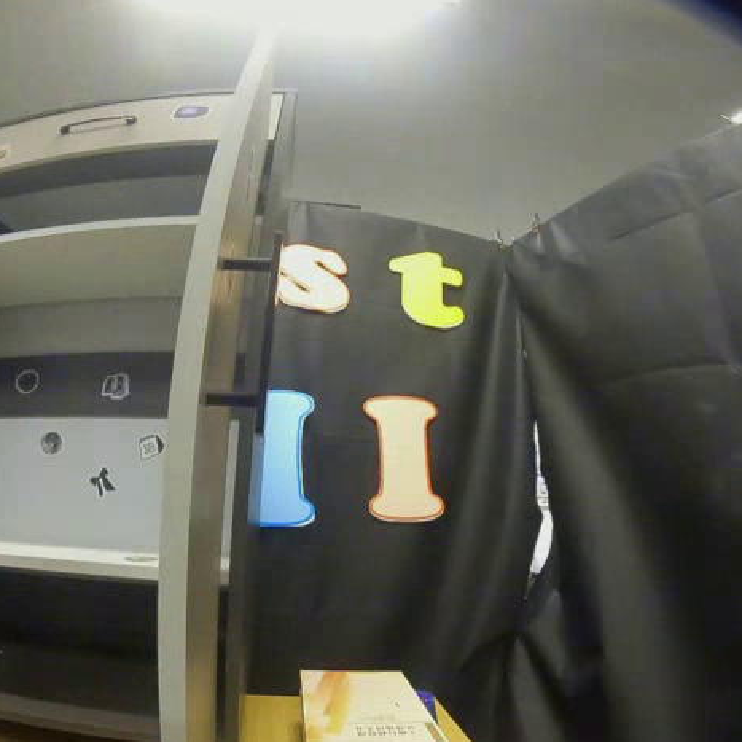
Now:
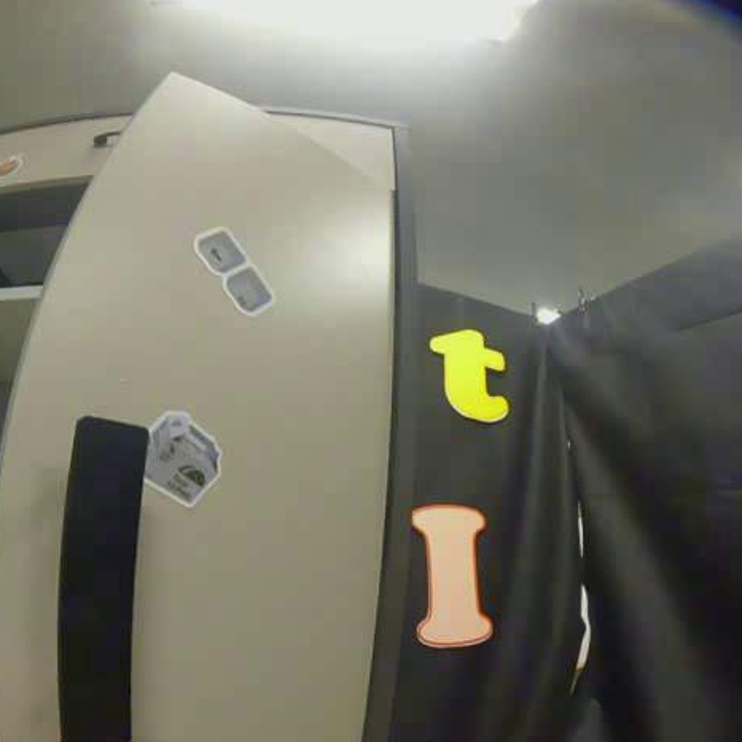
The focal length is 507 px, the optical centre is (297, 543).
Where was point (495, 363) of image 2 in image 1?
[453, 280]
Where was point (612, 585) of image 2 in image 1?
[562, 473]
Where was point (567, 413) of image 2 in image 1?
[523, 321]
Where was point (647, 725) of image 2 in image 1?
[595, 606]
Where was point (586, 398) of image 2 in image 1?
[537, 307]
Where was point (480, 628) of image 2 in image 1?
[431, 506]
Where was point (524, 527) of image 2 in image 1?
[480, 421]
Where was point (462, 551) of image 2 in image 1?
[413, 436]
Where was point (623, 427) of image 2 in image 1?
[567, 329]
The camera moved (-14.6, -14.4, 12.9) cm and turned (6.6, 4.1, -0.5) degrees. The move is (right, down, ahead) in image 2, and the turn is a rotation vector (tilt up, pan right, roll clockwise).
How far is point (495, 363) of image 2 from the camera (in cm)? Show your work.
In image 1: (453, 280)
Lens distortion: too large to triangulate
Depth by eye ≈ 105.5 cm
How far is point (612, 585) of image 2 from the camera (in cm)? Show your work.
In image 1: (562, 473)
Lens distortion: too large to triangulate
Depth by eye ≈ 86.6 cm
